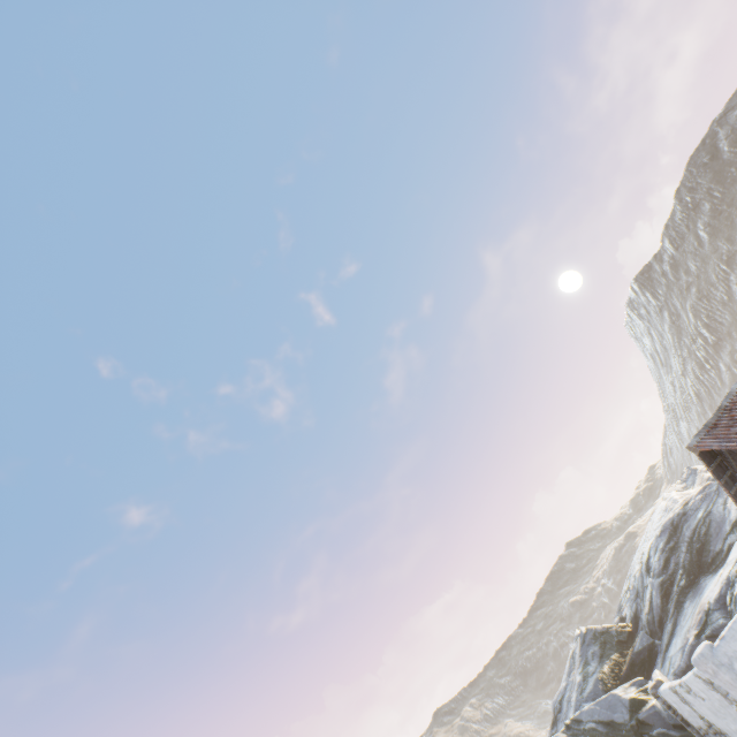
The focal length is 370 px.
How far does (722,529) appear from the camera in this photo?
21.3 meters

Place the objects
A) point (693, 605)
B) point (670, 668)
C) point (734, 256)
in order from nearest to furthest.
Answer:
point (670, 668), point (693, 605), point (734, 256)

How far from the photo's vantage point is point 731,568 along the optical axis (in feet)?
58.2

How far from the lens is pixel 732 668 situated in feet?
35.0

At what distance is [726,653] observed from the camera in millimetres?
10906

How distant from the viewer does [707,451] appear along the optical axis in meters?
11.6

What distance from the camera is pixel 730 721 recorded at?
11633mm

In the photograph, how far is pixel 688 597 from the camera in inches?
832

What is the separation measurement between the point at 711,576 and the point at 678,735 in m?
8.61

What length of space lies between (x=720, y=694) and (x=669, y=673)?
10.6 m

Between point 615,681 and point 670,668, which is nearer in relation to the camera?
point 670,668

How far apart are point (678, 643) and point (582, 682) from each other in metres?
6.40

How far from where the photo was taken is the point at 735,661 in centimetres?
1074

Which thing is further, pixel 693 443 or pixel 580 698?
pixel 580 698

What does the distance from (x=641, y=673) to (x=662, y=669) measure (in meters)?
1.91

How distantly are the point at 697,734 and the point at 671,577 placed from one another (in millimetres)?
10959

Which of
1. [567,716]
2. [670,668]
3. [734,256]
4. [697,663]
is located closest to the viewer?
[697,663]

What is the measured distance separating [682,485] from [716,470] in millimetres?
21094

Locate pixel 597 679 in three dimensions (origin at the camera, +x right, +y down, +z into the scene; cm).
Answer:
(1340, 1827, 2161)

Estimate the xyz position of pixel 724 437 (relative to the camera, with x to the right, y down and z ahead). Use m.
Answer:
(10.57, 2.03, 10.93)

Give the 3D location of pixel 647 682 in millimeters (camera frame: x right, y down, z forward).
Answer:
(13759, 15461, 18156)

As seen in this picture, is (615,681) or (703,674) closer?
(703,674)

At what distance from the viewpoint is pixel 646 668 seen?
2134cm
